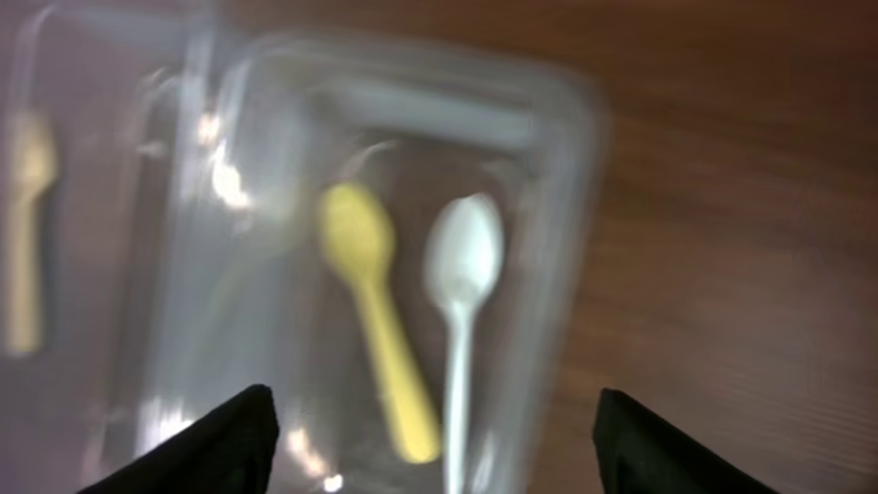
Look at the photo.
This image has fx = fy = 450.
[INFO] tool tip to the white spoon located at [464, 246]: 15 cm
